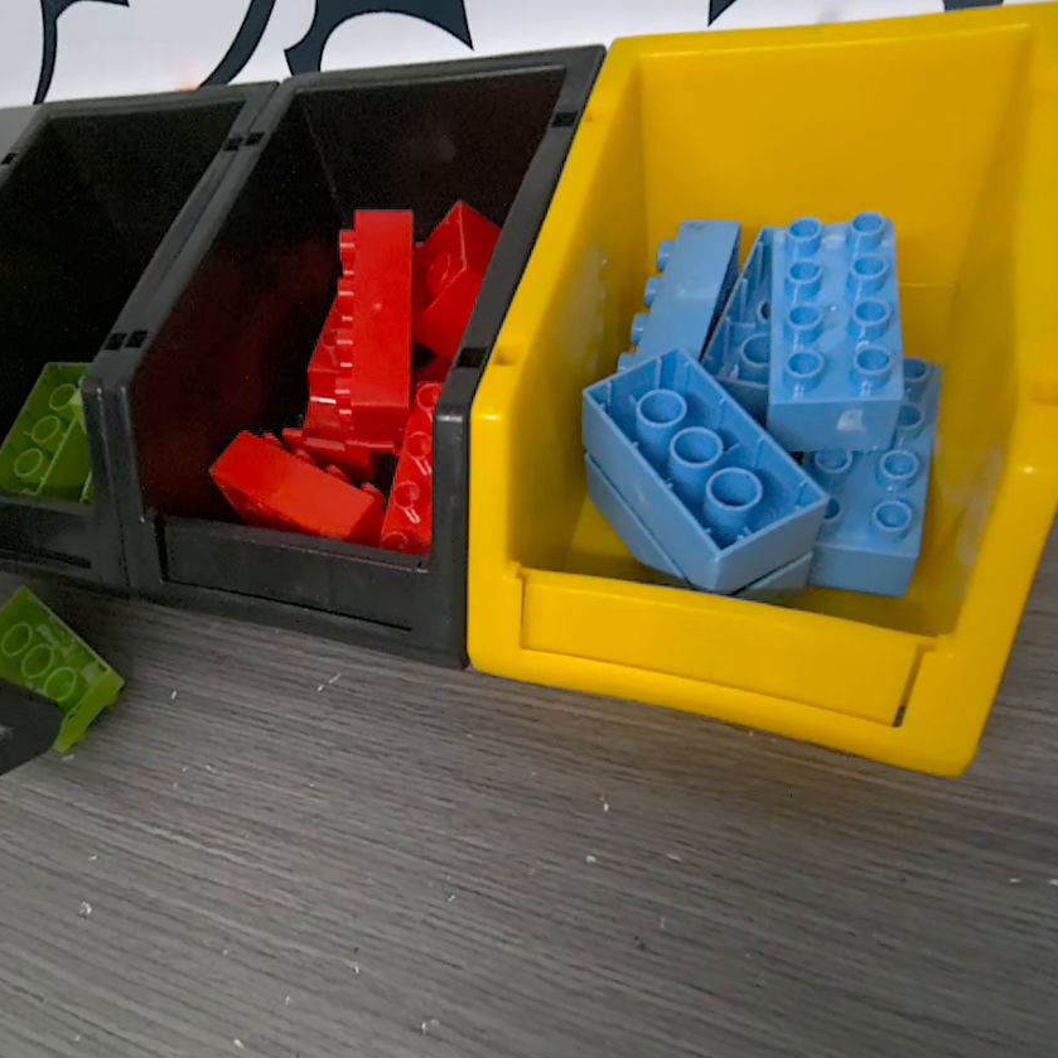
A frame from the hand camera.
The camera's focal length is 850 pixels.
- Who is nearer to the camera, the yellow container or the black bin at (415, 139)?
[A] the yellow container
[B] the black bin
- [A] the yellow container
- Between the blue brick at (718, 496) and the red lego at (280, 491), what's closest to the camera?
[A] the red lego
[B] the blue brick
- [B] the blue brick
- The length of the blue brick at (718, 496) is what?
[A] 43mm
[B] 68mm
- [B] 68mm
